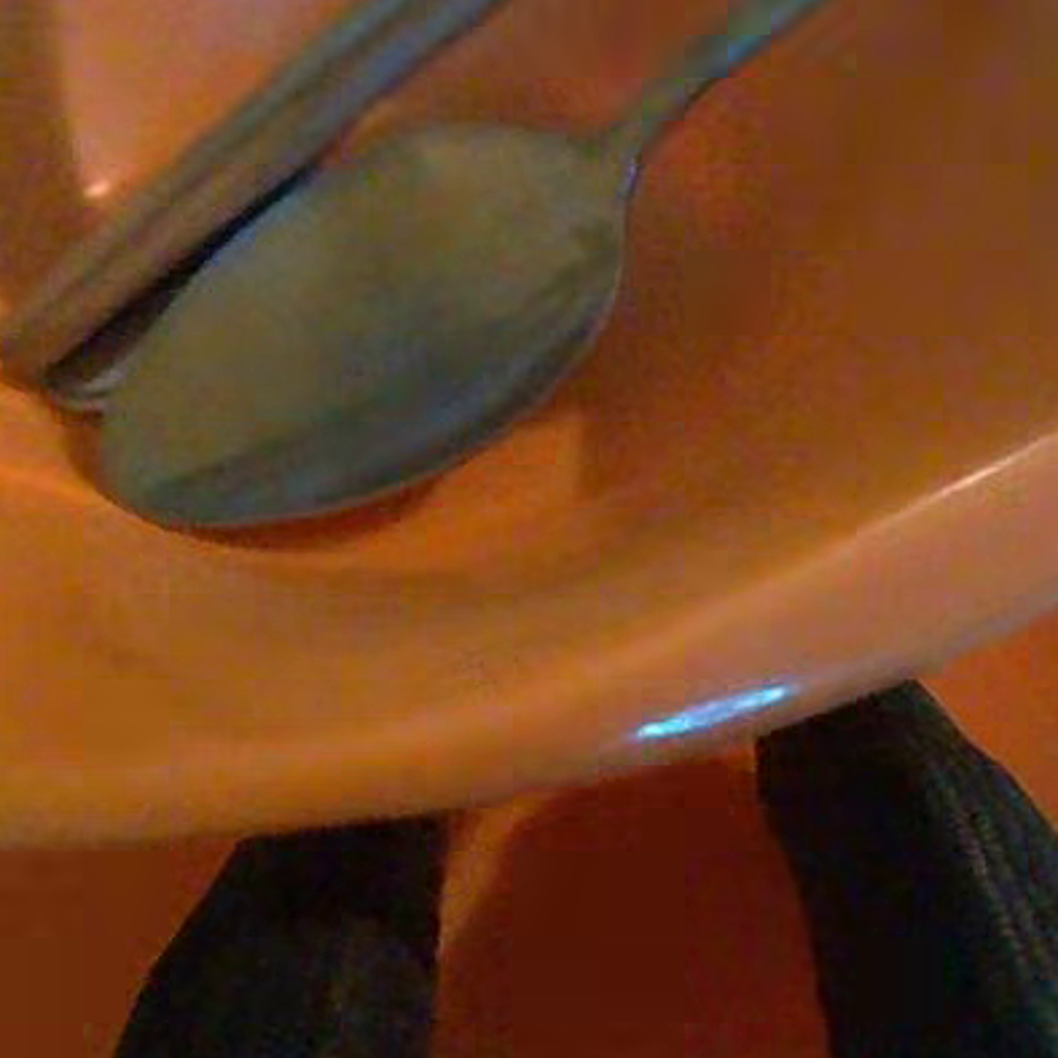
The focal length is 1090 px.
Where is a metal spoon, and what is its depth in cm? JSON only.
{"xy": [420, 294], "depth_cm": 11.0}
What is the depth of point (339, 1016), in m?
0.065
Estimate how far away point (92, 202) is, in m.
0.130
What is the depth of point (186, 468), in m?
0.116
